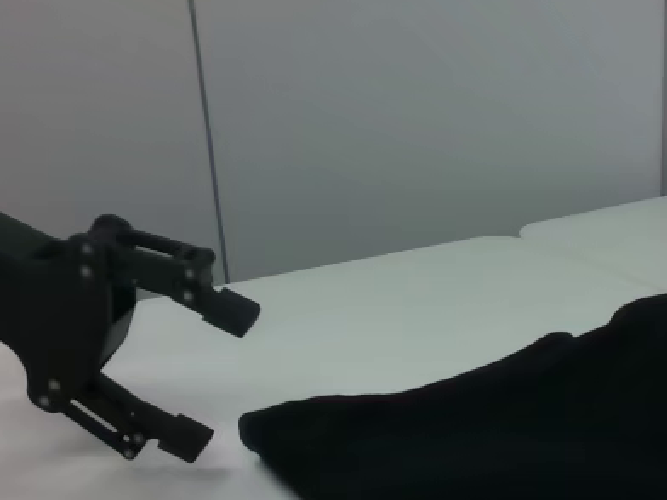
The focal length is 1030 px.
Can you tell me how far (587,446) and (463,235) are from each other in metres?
0.450

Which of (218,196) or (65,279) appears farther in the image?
(218,196)

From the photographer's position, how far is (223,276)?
0.848m

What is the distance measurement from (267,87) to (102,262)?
441 millimetres

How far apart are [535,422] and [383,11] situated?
436mm

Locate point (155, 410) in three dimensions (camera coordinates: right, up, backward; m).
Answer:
(-0.075, -0.068, -0.441)

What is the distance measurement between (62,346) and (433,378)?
0.204 m

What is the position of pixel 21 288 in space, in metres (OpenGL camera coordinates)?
(-0.117, -0.015, -0.399)

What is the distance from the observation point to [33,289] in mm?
399

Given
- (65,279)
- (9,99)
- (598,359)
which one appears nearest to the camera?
(65,279)

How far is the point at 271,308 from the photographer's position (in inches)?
26.46

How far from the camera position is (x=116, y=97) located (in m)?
0.803

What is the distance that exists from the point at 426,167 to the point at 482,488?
18.53 inches

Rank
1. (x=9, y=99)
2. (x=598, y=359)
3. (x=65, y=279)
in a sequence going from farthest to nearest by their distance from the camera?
(x=9, y=99)
(x=598, y=359)
(x=65, y=279)

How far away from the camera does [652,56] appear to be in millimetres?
856

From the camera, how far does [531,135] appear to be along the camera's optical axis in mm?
856

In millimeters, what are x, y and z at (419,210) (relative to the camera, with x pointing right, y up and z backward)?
(72, 34, -862)

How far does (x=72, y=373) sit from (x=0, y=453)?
0.384 feet

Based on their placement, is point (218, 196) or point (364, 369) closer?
point (364, 369)

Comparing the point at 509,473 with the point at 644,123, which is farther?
the point at 644,123

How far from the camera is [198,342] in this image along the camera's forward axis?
0.623 metres

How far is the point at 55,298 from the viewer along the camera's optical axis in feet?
1.309

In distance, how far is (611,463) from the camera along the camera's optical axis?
421 mm
